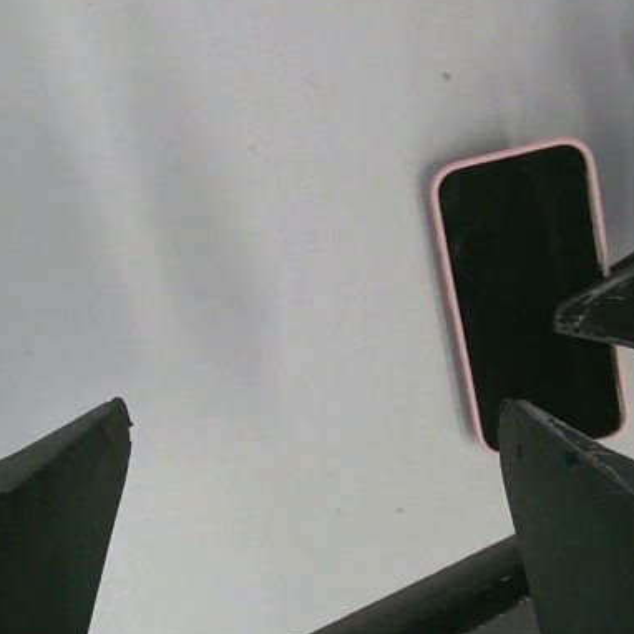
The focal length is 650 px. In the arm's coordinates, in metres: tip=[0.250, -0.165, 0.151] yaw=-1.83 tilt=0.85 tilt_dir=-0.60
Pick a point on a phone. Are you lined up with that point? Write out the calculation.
Phone: at (518, 223)
Going straight down, the gripper lands at: (196, 351)
Offset right in the image ~ 0.160 m
Offset up in the image ~ 0.059 m
Image right, in the arm's axes = (cos(yaw), sin(yaw)) = (cos(-1.83), sin(-1.83)) = (-0.256, -0.967)
Image up, in the arm's axes = (-sin(yaw), cos(yaw)) = (0.967, -0.256)
Move = offset right * image right + offset up * image up = 0.160 * (-0.256, -0.967) + 0.059 * (0.967, -0.256) = (0.016, -0.170) m
Target = tip + move = (0.250, -0.165) + (0.016, -0.170) = (0.266, -0.335) m
Length of the move = sqrt(0.016**2 + (-0.170)**2) = 0.171 m
Lined up (within 0.02 m)? 0.171 >= 0.02, so no
